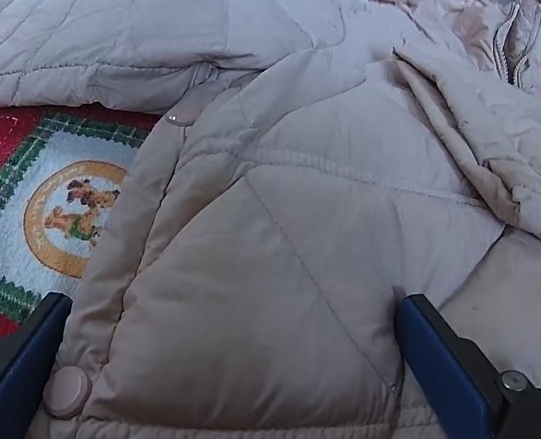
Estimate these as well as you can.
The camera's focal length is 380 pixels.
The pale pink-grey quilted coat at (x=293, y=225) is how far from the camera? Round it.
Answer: It's about 10 centimeters away.
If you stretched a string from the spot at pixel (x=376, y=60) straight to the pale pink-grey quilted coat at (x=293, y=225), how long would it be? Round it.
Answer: The distance is about 14 centimeters.
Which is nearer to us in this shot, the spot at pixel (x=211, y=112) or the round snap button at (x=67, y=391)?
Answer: I'd say the round snap button at (x=67, y=391).
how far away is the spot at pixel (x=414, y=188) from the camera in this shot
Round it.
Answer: About 13 centimeters.
